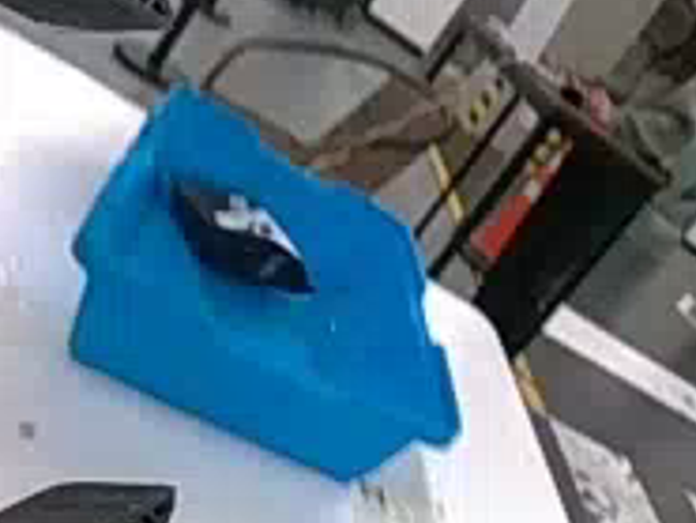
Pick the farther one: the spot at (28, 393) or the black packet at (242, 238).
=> black packet at (242, 238)
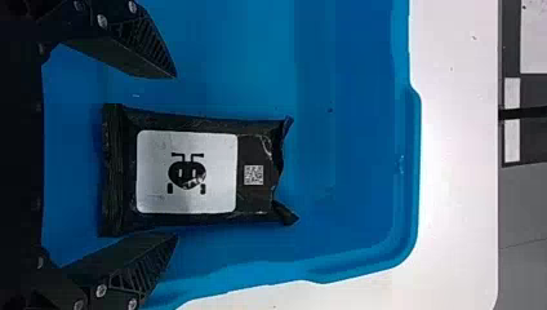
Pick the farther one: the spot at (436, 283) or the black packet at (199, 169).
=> spot at (436, 283)
